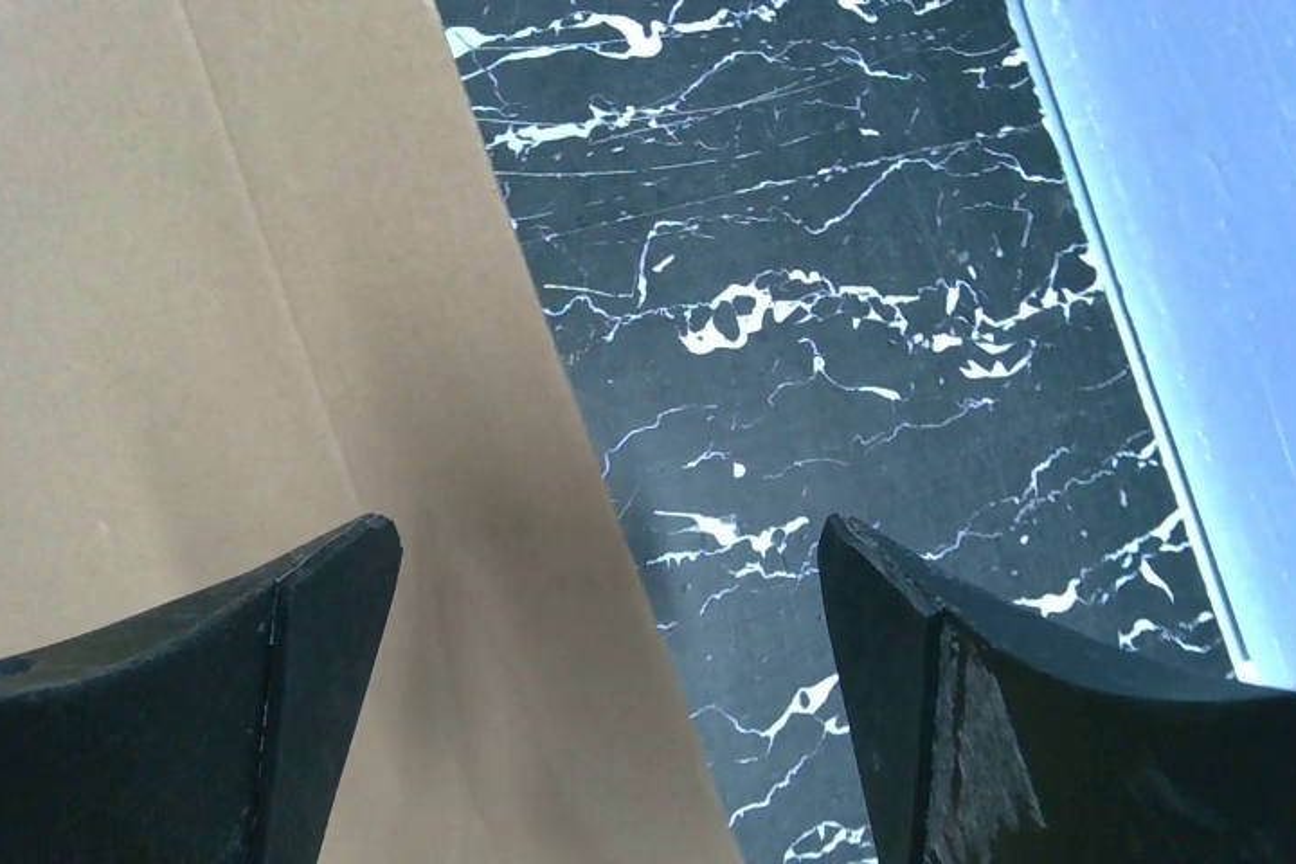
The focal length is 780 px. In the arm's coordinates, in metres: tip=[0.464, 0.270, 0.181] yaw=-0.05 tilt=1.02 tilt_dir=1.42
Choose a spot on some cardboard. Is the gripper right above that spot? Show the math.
Cardboard: pixel (215, 346)
Going straight down, the gripper lands at: (595, 533)
Error right in the image ≈ -0.087 m
Error up in the image ≈ 0.046 m
Image right, in the arm's axes = (cos(yaw), sin(yaw)) = (cos(-0.05), sin(-0.05)) = (0.999, -0.050)
Image up, in the arm's axes = (-sin(yaw), cos(yaw)) = (0.050, 0.999)
Move = error right × image right + error up × image up = -0.087 × (0.999, -0.050) + 0.046 × (0.050, 0.999) = (-0.085, 0.050) m
New position = tip + move = (0.464, 0.270) + (-0.085, 0.050) = (0.379, 0.320) m
Length of the move = √((-0.085)² + 0.050²) = 0.099 m
Lined up (within 0.02 m)? 0.099 ≥ 0.02, so no
